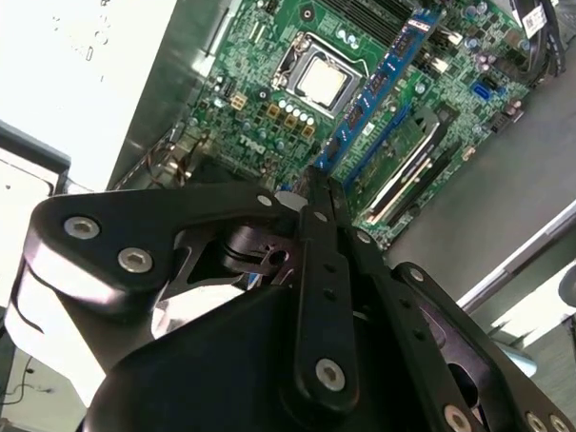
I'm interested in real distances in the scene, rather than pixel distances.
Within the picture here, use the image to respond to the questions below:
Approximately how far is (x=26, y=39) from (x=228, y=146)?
19.2cm

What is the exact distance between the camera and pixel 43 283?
0.245 feet

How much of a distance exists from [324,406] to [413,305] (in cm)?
4.6

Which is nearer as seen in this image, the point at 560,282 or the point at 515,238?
the point at 515,238

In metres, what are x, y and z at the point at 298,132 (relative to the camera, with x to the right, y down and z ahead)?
(0.010, -0.078, 0.353)

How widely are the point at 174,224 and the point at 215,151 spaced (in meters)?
0.29

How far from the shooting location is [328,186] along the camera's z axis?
15.8 centimetres

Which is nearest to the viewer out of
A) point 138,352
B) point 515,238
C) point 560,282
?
point 138,352

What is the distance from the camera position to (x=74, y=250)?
2.77 inches

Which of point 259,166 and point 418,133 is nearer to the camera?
point 418,133

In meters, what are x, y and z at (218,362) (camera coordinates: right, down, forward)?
(-0.012, 0.026, 0.066)

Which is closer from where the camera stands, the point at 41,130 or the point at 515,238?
the point at 41,130

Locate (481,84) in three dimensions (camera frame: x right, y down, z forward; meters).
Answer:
(0.164, -0.112, 0.316)

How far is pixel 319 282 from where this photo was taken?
0.09 m

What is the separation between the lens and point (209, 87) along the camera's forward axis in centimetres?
33.6

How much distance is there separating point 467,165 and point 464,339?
0.947 feet

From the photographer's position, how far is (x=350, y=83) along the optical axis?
0.32 meters

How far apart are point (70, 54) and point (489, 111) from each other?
0.32 meters

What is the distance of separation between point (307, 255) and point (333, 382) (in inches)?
1.45

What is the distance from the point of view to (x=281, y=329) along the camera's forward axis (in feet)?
0.26

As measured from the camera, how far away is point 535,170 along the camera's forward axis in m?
0.27

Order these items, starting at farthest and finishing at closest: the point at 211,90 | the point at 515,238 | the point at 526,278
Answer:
the point at 211,90, the point at 515,238, the point at 526,278

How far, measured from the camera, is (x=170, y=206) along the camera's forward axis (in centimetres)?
9.5
